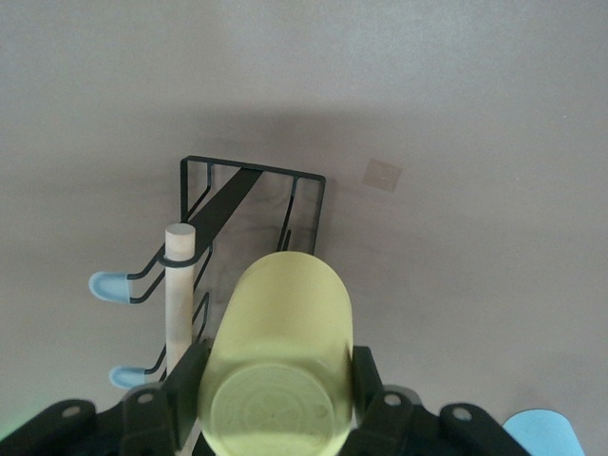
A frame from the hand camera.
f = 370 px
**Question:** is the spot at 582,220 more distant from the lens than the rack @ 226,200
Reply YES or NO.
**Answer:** YES

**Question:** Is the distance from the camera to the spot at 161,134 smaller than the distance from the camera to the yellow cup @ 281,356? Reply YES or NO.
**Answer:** NO

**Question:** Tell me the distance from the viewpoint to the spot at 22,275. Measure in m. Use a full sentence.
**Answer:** In camera coordinates, the spot at 22,275 has a depth of 0.410 m.

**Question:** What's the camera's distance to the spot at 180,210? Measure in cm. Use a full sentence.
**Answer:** In this image, the depth of the spot at 180,210 is roughly 35.8 cm.

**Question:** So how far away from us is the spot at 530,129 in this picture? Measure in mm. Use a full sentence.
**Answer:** The spot at 530,129 is at a depth of 297 mm.

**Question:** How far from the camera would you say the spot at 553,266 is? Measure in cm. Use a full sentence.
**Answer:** From the lens, the spot at 553,266 is about 34.2 cm away.

